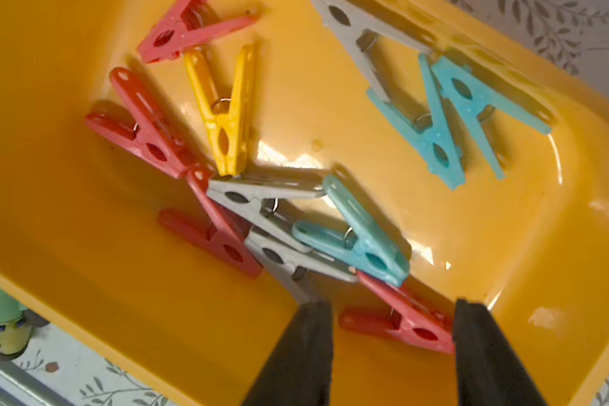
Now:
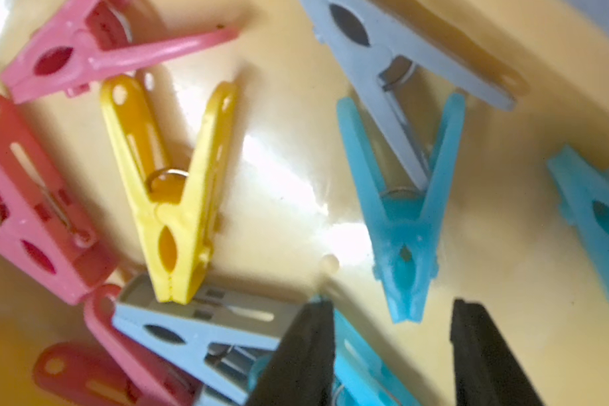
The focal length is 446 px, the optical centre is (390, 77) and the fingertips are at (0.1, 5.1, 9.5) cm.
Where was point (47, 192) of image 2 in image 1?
[157, 118]
